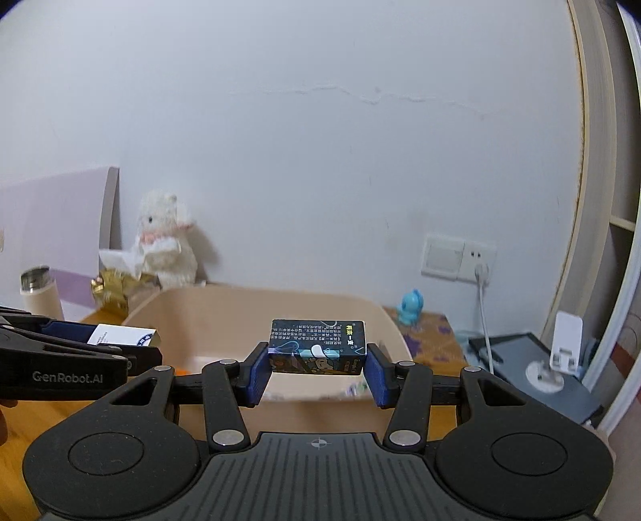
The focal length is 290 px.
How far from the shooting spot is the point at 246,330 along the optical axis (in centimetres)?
38.6

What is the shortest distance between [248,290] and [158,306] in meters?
0.117

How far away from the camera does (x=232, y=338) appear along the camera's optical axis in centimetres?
38.8

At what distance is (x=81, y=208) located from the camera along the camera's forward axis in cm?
58.5

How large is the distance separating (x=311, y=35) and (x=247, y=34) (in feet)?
0.462

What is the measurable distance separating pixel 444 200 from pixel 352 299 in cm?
32.0

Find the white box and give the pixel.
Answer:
(120,335)

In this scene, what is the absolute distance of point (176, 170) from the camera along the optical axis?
0.591m

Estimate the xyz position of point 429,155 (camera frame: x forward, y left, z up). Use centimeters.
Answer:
(51.7, -21.6, 24.5)

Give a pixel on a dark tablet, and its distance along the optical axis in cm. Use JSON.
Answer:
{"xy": [531, 358], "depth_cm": 50.3}

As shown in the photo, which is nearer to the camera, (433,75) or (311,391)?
(311,391)

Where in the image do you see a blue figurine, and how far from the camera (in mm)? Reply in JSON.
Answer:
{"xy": [409, 311], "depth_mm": 556}

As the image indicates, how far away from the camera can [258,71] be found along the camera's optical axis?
49.4cm

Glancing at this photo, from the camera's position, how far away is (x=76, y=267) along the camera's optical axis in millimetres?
612

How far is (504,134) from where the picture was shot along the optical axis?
0.472 m

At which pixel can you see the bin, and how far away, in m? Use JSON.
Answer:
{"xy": [208, 313], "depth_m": 0.373}

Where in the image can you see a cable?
(484, 311)

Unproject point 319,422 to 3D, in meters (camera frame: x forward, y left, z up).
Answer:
(0.209, -0.001, -0.106)

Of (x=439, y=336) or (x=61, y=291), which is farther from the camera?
(x=61, y=291)

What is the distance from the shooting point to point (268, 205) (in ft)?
1.958

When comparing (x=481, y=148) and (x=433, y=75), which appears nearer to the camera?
(x=433, y=75)

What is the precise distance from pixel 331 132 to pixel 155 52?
500mm
